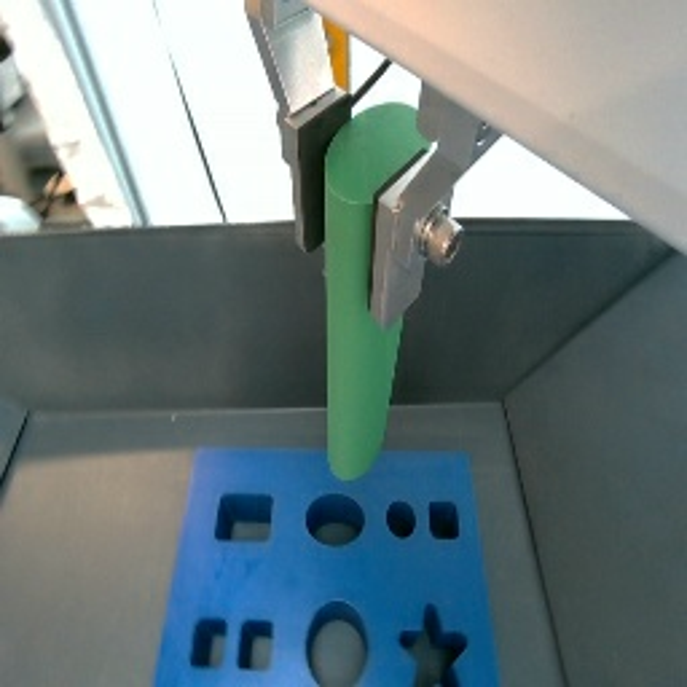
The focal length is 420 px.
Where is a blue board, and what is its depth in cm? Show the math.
Position in the image: (258, 570)
Edges: (175, 567), (481, 567)
Span in pixels = 481 - 175 = 306 px
True span: about 22.8 cm
Distance = focal length * true span / span in pixels = 420 * 22.8 / 306 = 31.3 cm
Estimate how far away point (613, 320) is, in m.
0.360
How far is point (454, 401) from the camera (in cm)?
42.9
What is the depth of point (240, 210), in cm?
42.6
